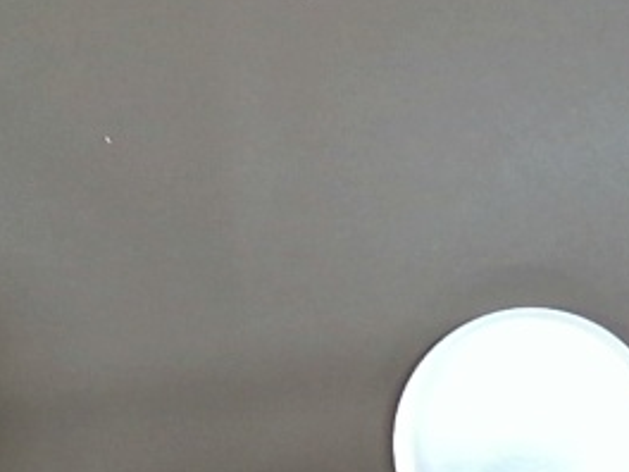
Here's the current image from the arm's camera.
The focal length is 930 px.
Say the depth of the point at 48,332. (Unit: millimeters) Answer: Approximately 666 millimeters.
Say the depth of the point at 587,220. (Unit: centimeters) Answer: Approximately 61.8 centimeters.
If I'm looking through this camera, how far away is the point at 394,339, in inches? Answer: Approximately 25.0 inches.
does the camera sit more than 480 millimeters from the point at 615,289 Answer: Yes.
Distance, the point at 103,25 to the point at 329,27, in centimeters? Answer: Approximately 15.7 centimeters.
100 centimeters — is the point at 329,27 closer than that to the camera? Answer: Yes.
